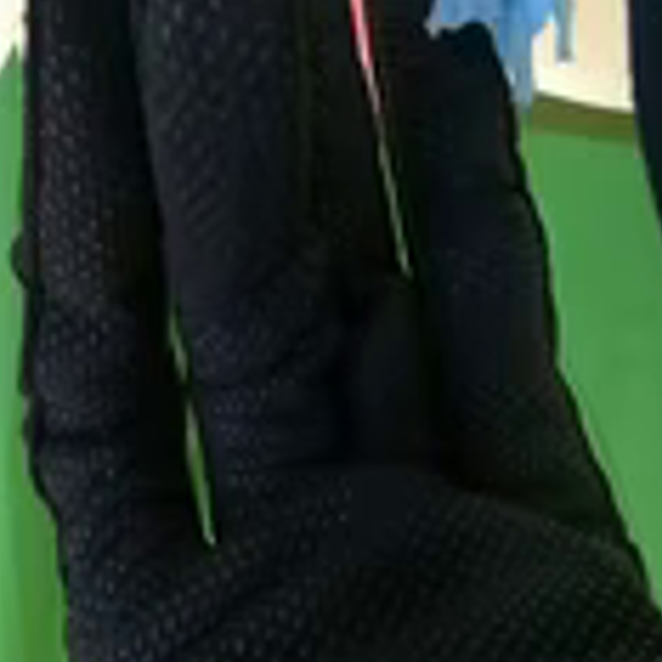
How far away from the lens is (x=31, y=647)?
2.714 feet

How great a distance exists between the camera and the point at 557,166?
0.68 meters

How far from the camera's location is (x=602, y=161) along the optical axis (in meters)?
0.68

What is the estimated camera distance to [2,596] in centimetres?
81.1

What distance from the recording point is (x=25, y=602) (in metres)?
0.82
